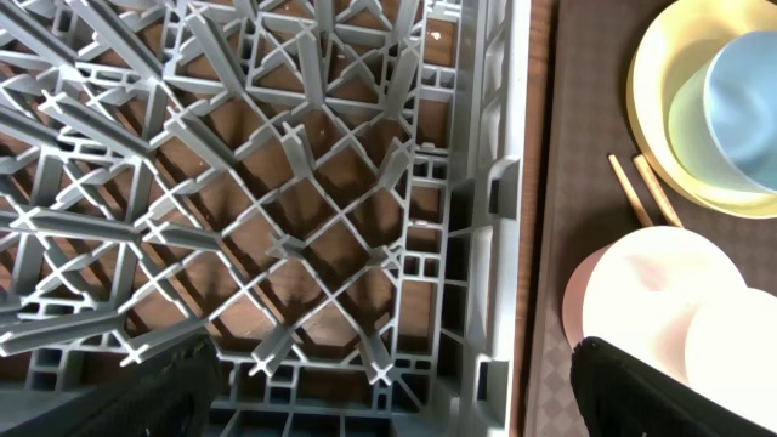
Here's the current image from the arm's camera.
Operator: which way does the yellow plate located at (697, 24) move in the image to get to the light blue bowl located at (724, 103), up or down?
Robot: Down.
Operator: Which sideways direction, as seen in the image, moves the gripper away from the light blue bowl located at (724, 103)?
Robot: Left.
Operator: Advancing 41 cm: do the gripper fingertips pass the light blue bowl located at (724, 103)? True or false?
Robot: True.
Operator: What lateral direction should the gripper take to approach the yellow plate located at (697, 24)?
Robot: Right.
